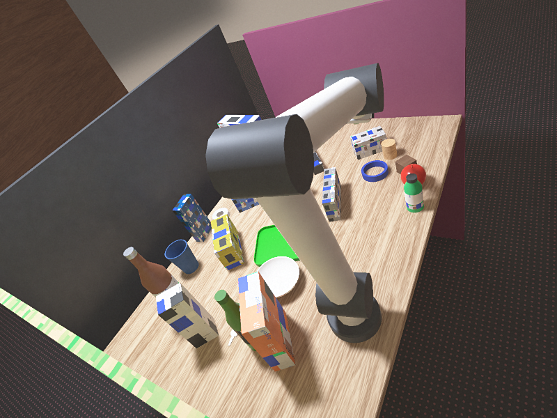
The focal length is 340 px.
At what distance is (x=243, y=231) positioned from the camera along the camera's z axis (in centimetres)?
126.7

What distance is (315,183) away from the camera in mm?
1319

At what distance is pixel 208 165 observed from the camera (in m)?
0.439

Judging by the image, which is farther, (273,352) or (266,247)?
(266,247)

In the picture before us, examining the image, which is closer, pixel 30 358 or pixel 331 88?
pixel 331 88

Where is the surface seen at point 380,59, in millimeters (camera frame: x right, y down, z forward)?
(386, -566, 1292)

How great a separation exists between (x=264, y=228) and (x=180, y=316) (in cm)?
44.9

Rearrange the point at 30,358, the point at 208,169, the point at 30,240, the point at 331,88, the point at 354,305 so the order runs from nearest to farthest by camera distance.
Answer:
the point at 208,169 → the point at 331,88 → the point at 354,305 → the point at 30,240 → the point at 30,358

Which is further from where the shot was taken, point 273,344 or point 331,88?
point 273,344

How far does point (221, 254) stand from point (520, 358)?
1.233 metres

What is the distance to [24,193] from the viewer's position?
984 mm

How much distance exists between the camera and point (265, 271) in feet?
3.503

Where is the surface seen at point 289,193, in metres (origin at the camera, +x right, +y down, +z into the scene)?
(0.014, -0.020, 0.431)

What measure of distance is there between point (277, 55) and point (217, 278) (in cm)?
98.2

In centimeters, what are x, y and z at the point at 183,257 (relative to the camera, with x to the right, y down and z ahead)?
(-31.9, 16.2, 114.4)

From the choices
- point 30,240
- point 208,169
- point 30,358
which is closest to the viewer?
point 208,169

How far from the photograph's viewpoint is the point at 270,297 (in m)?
0.851

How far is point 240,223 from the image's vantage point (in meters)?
1.304

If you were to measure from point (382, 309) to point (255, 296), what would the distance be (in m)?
0.334

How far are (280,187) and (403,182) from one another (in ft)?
2.633

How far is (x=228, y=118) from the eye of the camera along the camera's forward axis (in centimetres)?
134.0

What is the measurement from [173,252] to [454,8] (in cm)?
121.5

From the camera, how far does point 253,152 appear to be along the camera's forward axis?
0.409 metres
